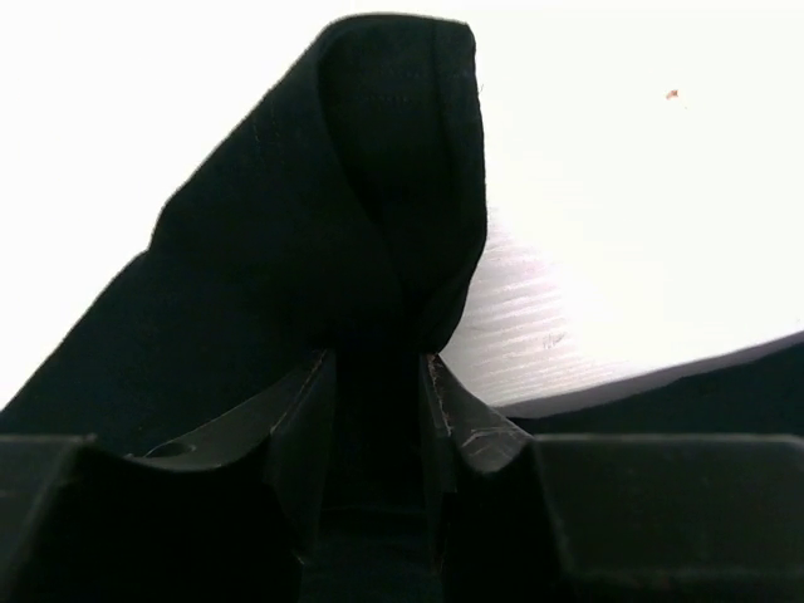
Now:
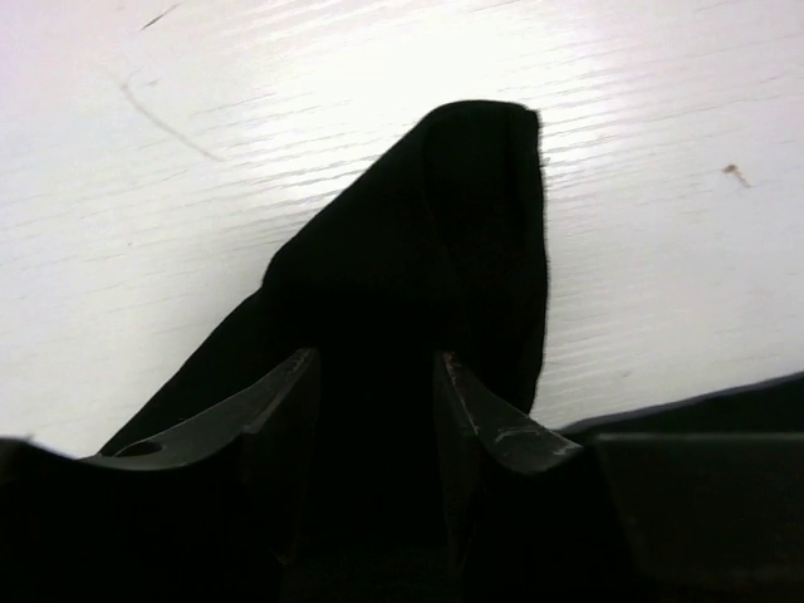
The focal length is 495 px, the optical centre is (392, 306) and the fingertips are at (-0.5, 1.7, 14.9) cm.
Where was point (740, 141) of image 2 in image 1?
[681, 58]
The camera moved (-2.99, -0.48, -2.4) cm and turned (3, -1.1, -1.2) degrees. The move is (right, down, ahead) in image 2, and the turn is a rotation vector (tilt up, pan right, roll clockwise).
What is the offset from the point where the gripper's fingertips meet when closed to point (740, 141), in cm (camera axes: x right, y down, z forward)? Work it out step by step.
In image 1: (681, 58)
Lens distortion: small
Without the rotation = (681, 58) rotated by (-3, 1.1, 1.2) degrees = (692, 93)
Disparity in x = 692 - 740 = -48 px
Pixels from centre = 692 - 392 = 300 px
Depth = (focal length * move right - pixels from centre * move ahead) / disparity = (495 * (-2.99) - 300 * (-2.4)) / (-48) = (-1480.05 - (-720)) / (-48) = -760.05 / (-48) = 15.8 cm
Right of the camera ≈ 11.3 cm
Down from the camera ≈ -5.3 cm
Offset = (right, down, depth) - fingertips = (11.3, -5.3, 15.8) - (-0.5, 1.7, 14.9) = (11.8, -7.0, 0.9) cm
Is that point where the fingertips would close? no
